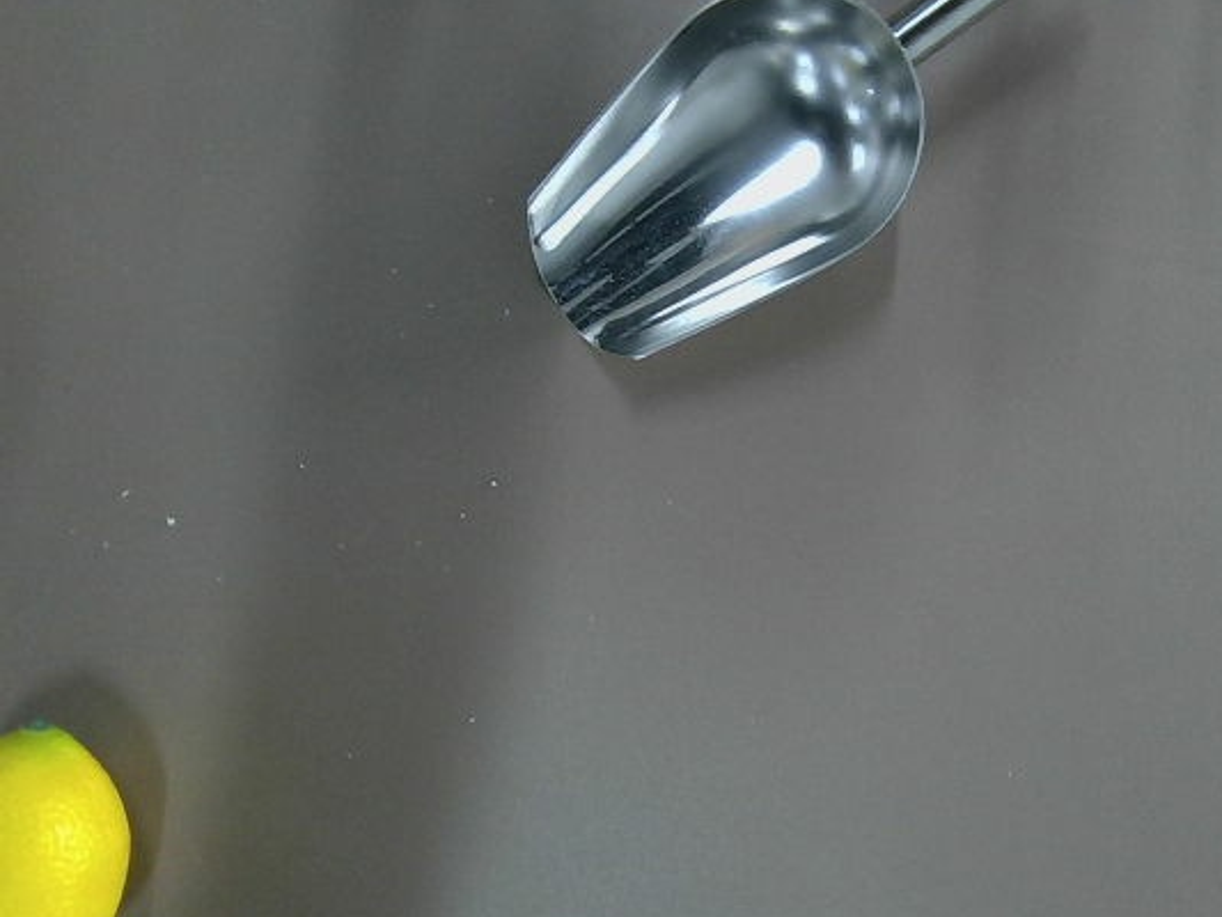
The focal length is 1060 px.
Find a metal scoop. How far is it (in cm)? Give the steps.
Pixel: (757, 152)
Edges: (710, 7), (906, 184)
Size in pixels = sqrt((906 - 710)^2 + (184 - 7)^2) = 264 px
Real size: about 9.0 cm
Depth = focal length * real size / size in pixels = 1060 * 9.0 / 264 = 36.1 cm
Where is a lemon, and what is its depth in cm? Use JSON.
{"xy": [63, 821], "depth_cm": 34.1}
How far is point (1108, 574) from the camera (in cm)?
39.8
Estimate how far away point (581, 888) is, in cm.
38.7
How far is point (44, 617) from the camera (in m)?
0.384
